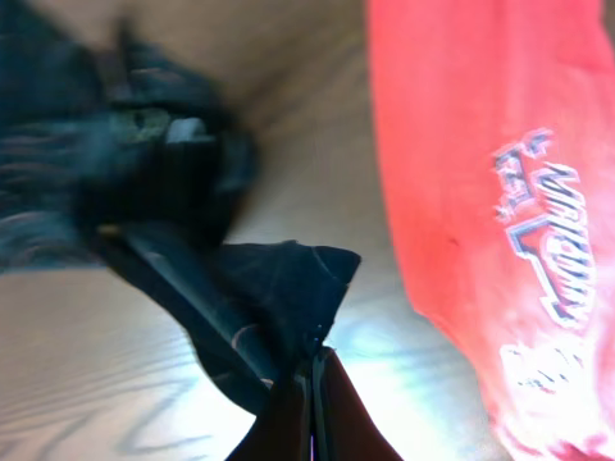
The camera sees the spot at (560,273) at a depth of 35.8 centimeters.
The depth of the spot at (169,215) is 35.7 centimeters.
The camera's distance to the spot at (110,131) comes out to 34.7 centimeters.
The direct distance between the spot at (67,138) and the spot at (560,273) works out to 43.8 centimeters.
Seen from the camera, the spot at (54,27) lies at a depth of 33.6 centimeters.
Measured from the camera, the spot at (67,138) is 34.9 centimeters away.
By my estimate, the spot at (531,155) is 33.8 centimeters from the camera.
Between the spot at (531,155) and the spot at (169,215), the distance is 30.5 centimeters.
